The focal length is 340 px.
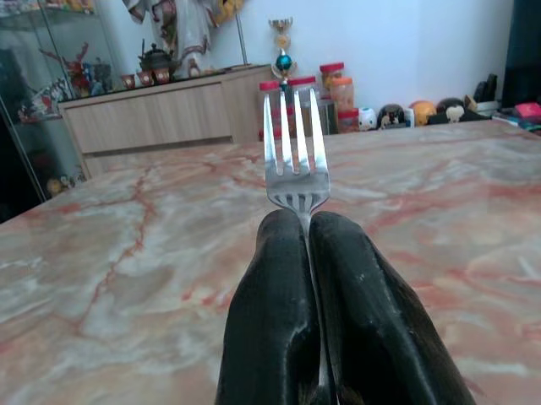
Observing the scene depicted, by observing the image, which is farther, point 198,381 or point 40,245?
point 40,245

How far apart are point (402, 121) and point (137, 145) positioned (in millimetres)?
981

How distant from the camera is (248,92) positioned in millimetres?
1123

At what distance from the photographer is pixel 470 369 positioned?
196 mm

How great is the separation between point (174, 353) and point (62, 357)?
0.298 ft

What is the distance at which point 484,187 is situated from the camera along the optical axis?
1.380 feet

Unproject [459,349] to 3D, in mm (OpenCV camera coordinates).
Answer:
(118, 93, 210)

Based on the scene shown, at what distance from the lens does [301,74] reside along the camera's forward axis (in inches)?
56.99

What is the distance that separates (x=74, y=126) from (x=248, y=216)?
93.6cm

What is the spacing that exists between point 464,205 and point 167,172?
0.550m

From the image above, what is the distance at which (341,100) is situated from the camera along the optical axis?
1.278 metres

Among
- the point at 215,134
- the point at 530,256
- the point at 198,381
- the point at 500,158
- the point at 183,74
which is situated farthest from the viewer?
the point at 183,74

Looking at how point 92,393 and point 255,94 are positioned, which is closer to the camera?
point 92,393

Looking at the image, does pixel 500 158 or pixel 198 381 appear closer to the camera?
pixel 198 381

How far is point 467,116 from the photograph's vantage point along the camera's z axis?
1.071m

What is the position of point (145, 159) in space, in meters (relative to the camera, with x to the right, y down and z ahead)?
(-0.304, -0.100, 0.839)

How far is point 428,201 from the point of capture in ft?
1.342

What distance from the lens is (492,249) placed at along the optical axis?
0.983 ft

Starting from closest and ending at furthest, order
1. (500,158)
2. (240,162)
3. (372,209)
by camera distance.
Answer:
(372,209), (500,158), (240,162)

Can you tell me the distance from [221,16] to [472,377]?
1.461 meters

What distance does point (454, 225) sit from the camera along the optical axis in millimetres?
346

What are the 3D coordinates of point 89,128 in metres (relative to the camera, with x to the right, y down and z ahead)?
(-0.583, -0.230, 1.100)

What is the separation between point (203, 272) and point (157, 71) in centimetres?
86.6
